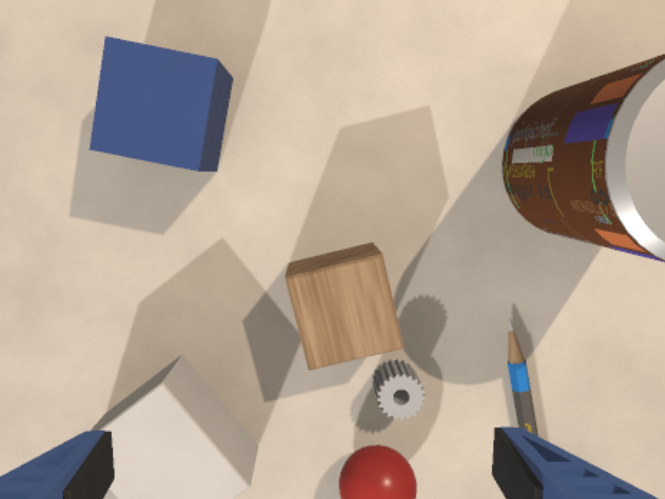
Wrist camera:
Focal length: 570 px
Operator: Which sits closer to the camera, the block seen at <160, 106> or the spot at <65, 308>, in this frame?
1. the block seen at <160, 106>
2. the spot at <65, 308>
Robot: 1
Operator: Length of the straight line joining the ball seen at <378, 486> and the spot at <193, 120>?
1. 190 mm
2. 330 mm
Robot: 1
Operator: how far is it the spot at <180, 399> to the gear seen at <393, 381>
1. 220 mm
2. 103 mm
Robot: 2
Operator: Looking at this photo, would you say the pencil seen at <521, 385> is nearer to the camera than the cube seen at <343, 306>?
1. No
2. Yes
Robot: 1
